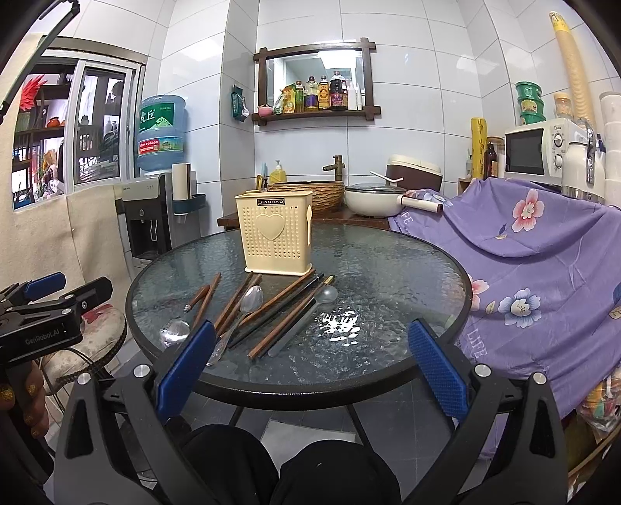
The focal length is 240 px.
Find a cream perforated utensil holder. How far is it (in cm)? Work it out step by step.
Location: (276, 233)
Opposite edges: (274, 191), (274, 273)
Size in pixels = 273 - 191 = 82 px
Real size ≈ 16.1 cm
Depth = focal length * real size / size in pixels = 240 * 16.1 / 82 = 47.1 cm
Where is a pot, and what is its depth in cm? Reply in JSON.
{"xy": [373, 200], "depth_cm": 94.5}
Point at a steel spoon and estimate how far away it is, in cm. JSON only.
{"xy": [251, 299], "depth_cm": 34.2}
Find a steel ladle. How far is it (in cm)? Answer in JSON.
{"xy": [175, 330], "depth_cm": 26.9}
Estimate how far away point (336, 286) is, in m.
0.42
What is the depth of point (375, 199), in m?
0.94
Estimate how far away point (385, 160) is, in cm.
128.7
